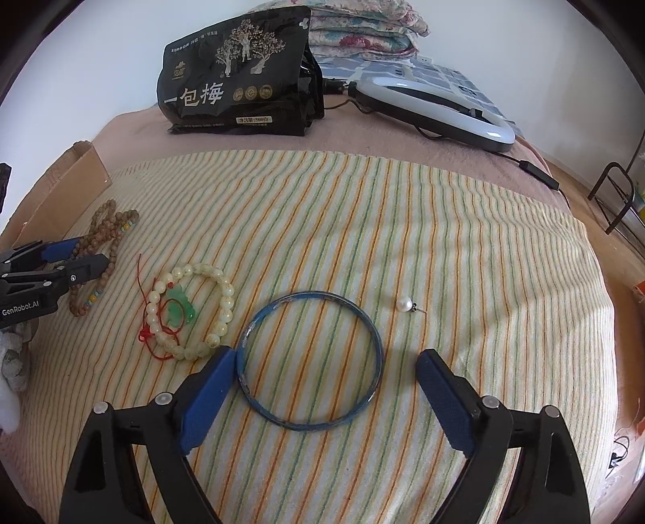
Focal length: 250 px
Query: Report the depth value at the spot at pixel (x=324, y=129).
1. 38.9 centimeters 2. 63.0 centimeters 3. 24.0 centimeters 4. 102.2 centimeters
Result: 3.
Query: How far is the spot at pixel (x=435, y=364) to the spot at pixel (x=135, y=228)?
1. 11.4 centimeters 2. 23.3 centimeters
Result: 2.
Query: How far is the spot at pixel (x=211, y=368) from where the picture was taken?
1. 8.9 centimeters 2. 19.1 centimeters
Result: 1.
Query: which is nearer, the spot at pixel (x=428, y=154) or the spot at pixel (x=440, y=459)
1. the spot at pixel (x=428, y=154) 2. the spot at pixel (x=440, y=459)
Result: 2.
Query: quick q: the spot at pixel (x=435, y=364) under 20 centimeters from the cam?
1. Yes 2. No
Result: 1.
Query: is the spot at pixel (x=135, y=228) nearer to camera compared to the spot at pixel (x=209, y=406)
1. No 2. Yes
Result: 1.
